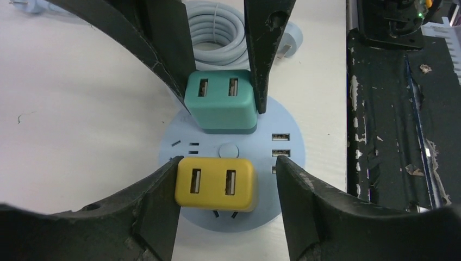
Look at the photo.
> Suppose a laser rangefinder on the camera measures both. Which reflection returns sooner, the round blue socket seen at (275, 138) or the yellow plug seen at (216, 181)?
the yellow plug
> With only the camera's flash lighting them and equally reflective surfaces, which should I tell someone will look dimmer, the round blue socket or the yellow plug seen at (216, 181)?
the round blue socket
